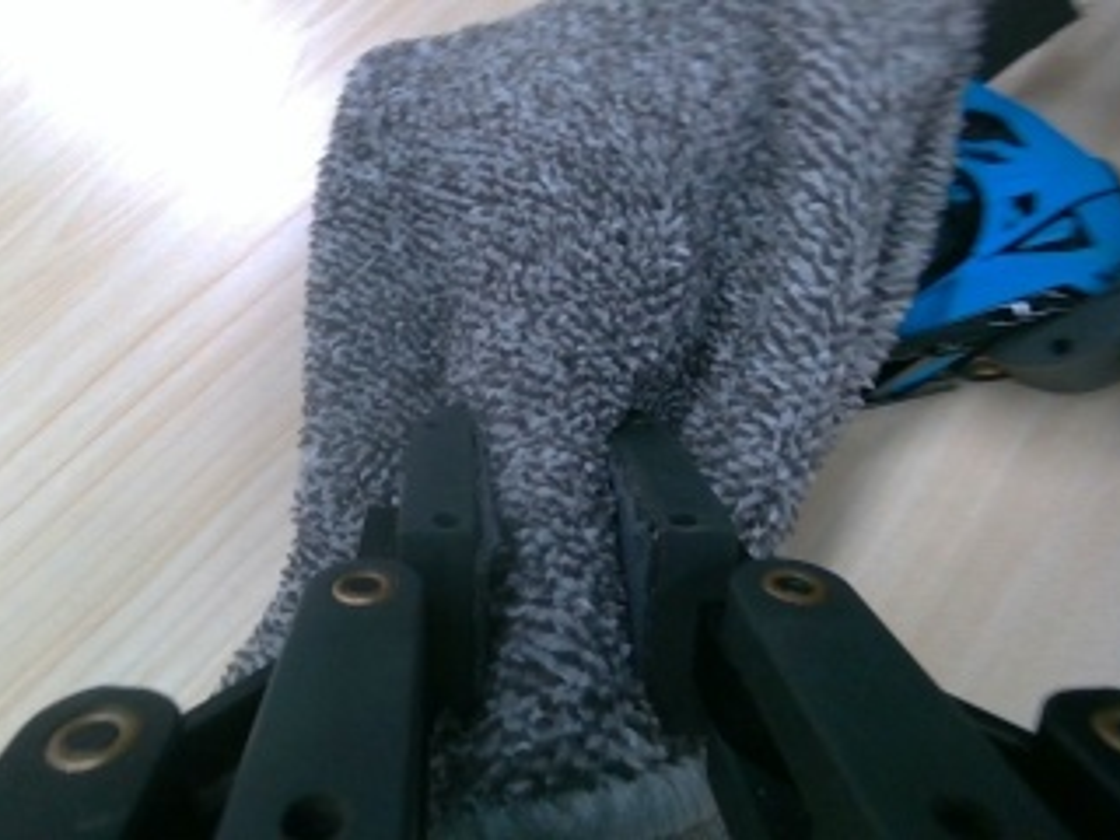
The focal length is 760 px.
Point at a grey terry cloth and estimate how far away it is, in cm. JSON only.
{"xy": [631, 201], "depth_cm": 10.2}
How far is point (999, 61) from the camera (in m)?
0.163
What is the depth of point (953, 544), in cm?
14.1
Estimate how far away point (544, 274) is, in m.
0.103
